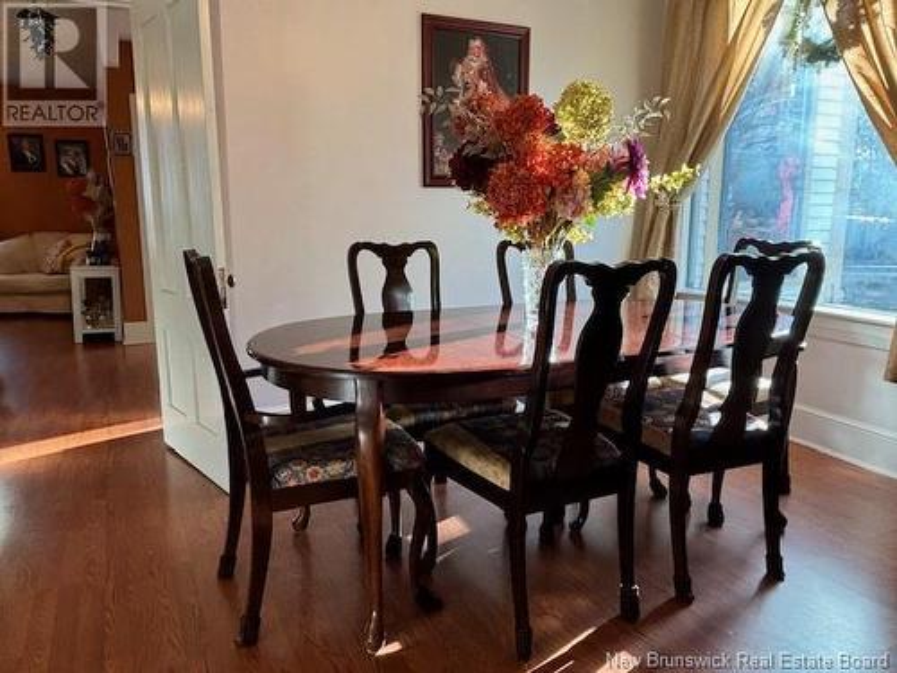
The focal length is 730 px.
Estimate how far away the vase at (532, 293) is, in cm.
240.4
